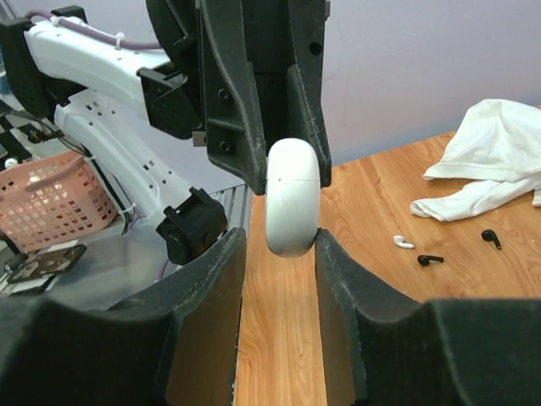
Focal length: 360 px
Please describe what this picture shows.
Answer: A gripper is positioned around a rounded white case above a wooden surface with earbuds and a white cloth on it, while a robot arm and a basket are visible to the left.
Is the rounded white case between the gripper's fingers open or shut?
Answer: It is shut.
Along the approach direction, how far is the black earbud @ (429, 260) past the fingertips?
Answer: ~15.5 centimetres
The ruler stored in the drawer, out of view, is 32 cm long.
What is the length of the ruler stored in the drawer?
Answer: 32 cm
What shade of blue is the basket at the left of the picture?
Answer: The basket is pink, not blue.
